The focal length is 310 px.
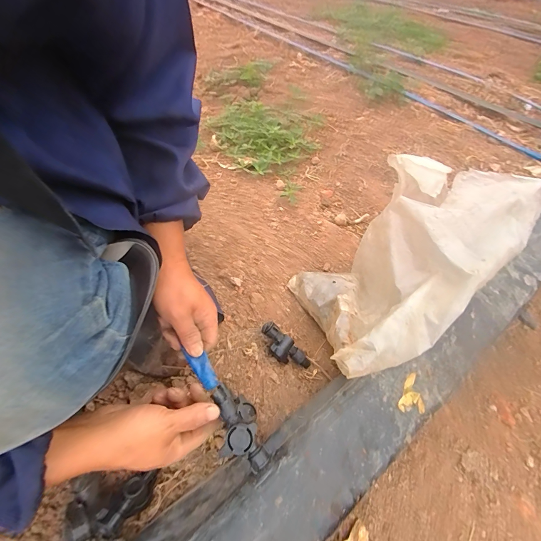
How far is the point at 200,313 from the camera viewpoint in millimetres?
381

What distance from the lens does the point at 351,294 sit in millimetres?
511

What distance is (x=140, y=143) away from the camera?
0.331m

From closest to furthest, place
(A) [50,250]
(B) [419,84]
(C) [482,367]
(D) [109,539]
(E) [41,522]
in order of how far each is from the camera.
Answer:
(A) [50,250], (D) [109,539], (E) [41,522], (C) [482,367], (B) [419,84]

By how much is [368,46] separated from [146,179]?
1.441m

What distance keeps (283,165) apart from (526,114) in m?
0.858

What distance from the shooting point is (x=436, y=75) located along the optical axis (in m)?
1.146

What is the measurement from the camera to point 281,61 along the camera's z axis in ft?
4.318

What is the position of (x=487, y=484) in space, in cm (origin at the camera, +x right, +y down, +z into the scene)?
(31.3, 30.7, 43.2)

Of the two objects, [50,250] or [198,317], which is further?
[198,317]

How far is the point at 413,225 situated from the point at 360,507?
40.4 cm

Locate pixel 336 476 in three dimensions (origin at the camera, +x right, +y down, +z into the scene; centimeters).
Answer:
(7.1, 22.2, 33.0)

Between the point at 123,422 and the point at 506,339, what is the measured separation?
2.261 ft

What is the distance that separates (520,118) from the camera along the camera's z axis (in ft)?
3.183

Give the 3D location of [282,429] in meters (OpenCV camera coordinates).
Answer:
(0.016, 0.213, 0.412)

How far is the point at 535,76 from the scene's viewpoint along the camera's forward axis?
145.8 cm

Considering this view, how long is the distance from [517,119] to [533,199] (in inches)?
27.58

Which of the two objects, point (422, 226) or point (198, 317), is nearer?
point (198, 317)

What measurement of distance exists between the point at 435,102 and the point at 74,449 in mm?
1242

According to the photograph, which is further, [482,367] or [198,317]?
[482,367]

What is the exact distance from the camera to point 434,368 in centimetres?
40.4

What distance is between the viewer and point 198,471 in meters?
0.398

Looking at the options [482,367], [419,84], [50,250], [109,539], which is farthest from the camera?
[419,84]
